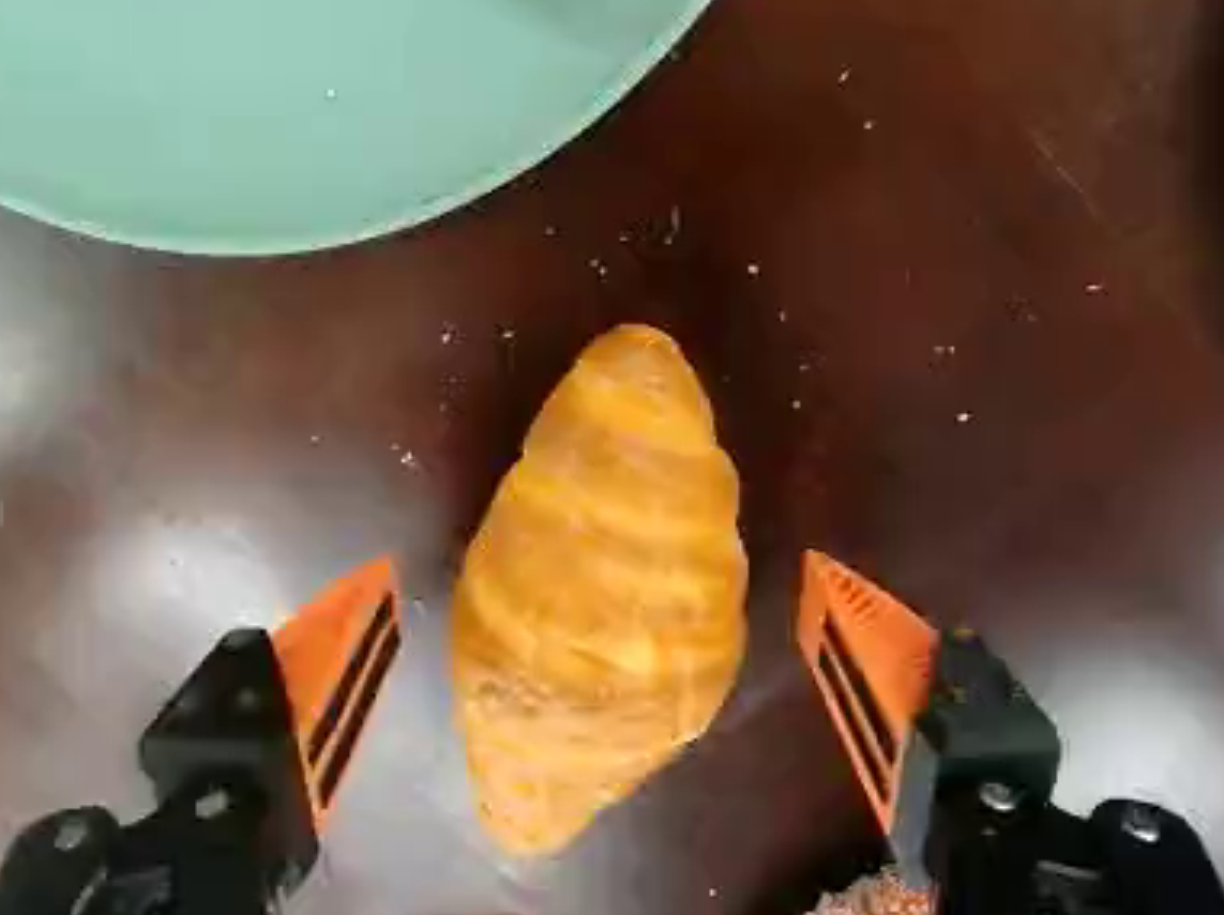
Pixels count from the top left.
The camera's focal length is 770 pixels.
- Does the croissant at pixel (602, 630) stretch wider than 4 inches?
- no
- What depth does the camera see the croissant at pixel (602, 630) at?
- 15.9 centimeters, roughly.
